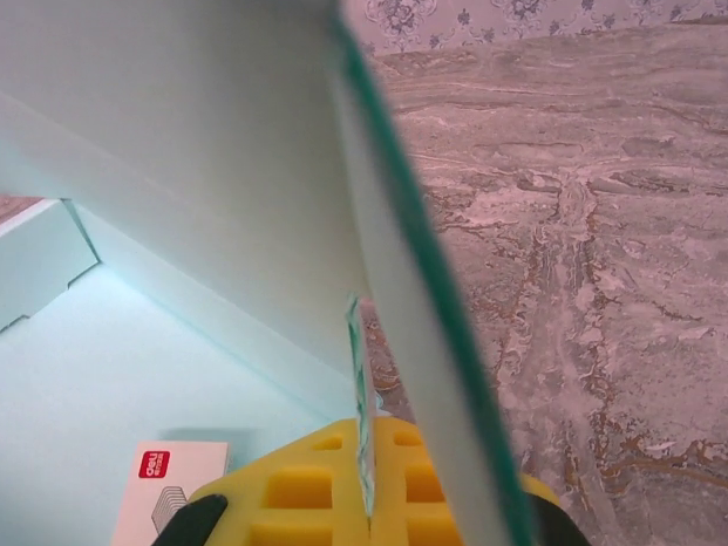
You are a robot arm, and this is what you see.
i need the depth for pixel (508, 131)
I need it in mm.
316
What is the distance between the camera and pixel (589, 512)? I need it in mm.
153
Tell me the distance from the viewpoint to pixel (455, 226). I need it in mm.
255
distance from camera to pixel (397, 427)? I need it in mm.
87
